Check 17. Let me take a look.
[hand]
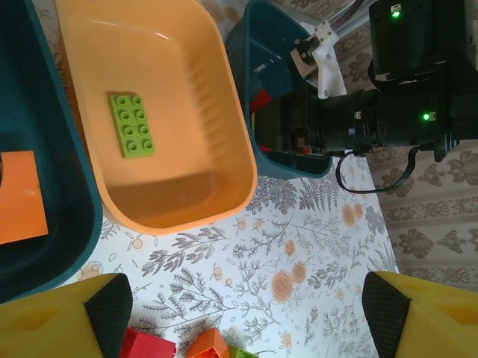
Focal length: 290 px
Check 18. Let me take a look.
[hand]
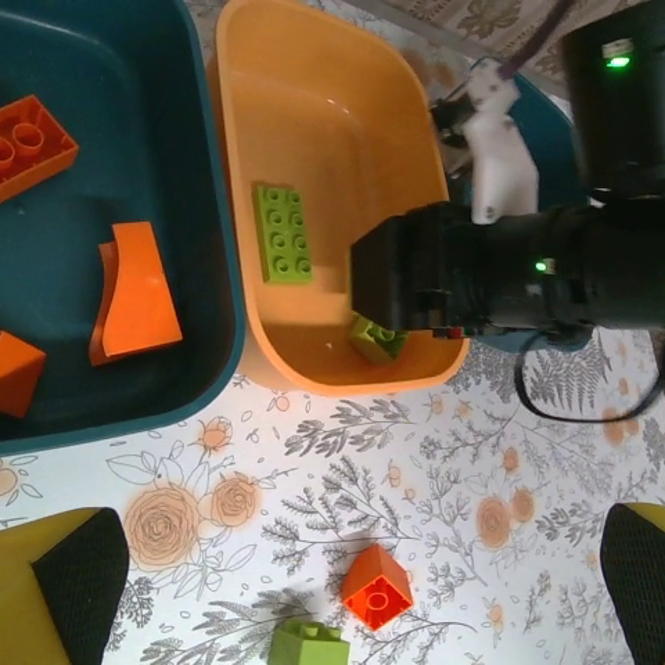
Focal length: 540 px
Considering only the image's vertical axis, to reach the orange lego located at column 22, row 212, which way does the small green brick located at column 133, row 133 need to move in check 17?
down
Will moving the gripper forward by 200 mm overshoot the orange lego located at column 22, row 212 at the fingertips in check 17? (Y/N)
Y
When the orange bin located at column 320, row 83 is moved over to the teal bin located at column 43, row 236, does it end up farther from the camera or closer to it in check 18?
closer
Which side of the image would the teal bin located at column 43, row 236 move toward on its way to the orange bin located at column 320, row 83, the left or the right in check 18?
right
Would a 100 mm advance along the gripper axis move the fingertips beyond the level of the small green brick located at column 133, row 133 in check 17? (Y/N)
N
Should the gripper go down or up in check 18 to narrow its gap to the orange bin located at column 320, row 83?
up
